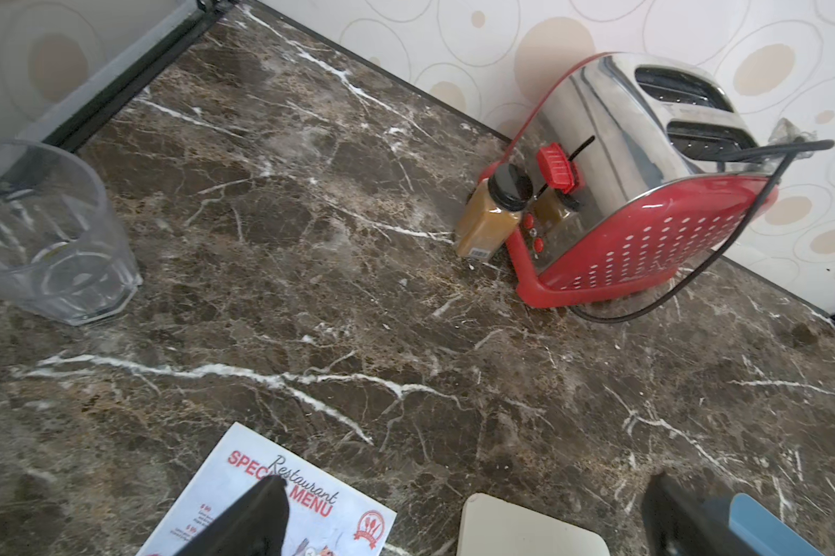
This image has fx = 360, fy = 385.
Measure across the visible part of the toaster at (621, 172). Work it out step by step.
Physical size ≈ 27.7 cm
Edges: (509, 252), (727, 98)
Apparent size = sqrt((727 - 509)^2 + (252 - 98)^2) = 267 px
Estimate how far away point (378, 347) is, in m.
0.329
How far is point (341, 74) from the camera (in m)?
0.450
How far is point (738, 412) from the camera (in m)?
0.479
